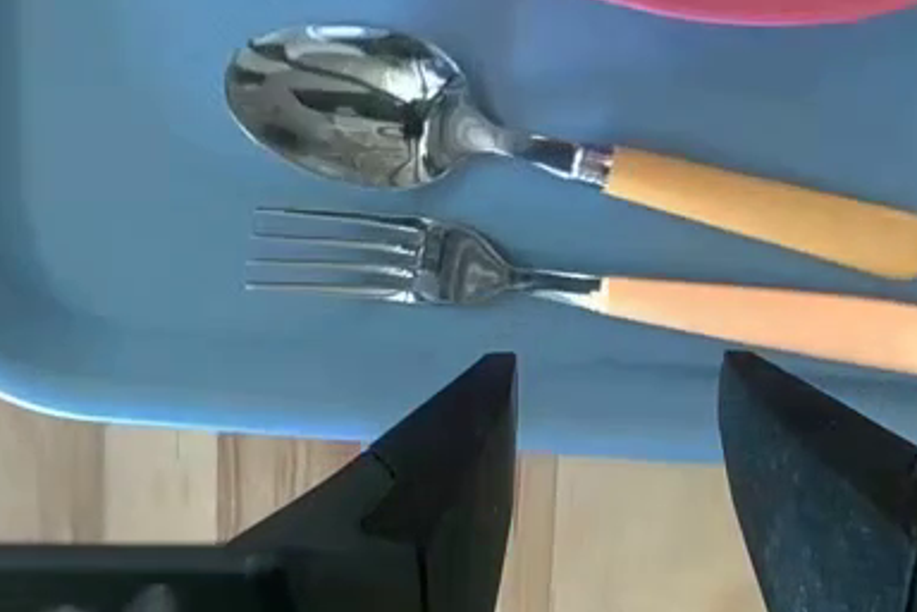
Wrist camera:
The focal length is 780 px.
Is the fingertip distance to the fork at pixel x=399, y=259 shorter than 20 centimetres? Yes.
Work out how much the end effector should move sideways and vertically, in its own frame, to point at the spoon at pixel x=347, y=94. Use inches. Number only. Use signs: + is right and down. [-2.5, -1.1]
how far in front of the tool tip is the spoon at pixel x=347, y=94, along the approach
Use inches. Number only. 4.0
